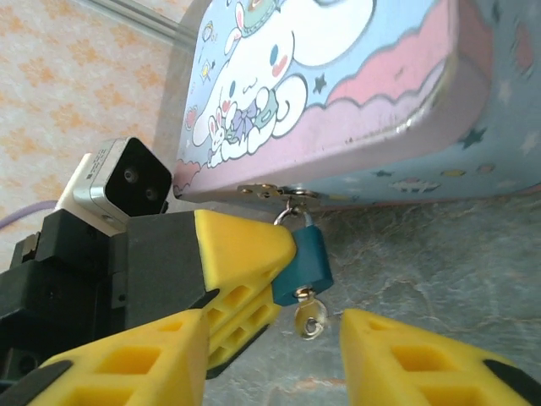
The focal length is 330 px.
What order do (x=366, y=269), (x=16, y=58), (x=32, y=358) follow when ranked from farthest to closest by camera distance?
(x=16, y=58)
(x=366, y=269)
(x=32, y=358)

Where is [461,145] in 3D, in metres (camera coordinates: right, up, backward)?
(0.042, 0.012, -0.073)

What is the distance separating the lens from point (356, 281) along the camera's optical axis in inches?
6.50

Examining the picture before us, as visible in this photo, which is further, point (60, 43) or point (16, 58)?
point (60, 43)

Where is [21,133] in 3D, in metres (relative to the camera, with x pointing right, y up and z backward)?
(-0.457, 0.121, -0.593)

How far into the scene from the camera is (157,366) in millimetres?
63

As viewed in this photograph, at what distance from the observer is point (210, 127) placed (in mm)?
164

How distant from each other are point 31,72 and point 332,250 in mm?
697

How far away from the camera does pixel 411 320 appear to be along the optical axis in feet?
0.448

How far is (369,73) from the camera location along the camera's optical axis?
79mm

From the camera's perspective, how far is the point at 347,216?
180mm

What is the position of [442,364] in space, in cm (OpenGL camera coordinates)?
(3.5, -3.4, -6.8)

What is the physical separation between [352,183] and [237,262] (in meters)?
0.049

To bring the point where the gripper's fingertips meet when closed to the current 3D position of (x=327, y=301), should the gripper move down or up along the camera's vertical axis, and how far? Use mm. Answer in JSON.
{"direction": "down", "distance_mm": 20}

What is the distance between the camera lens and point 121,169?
0.171 m

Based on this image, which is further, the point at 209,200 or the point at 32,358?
the point at 209,200

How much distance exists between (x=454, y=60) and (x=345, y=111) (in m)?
0.029

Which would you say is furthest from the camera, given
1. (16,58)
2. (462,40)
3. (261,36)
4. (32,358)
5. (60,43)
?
(60,43)

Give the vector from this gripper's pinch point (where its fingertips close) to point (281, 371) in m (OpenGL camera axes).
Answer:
(0.004, -0.068, -0.105)

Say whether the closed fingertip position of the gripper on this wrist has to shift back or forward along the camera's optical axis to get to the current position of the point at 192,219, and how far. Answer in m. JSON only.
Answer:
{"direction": "forward", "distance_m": 0.035}

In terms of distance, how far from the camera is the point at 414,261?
141 millimetres

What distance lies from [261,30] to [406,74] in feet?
0.283

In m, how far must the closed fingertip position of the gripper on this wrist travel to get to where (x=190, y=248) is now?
0.045

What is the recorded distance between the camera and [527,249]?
0.108m

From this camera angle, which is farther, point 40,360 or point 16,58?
point 16,58

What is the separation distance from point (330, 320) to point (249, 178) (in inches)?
3.78

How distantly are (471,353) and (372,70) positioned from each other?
0.214 feet
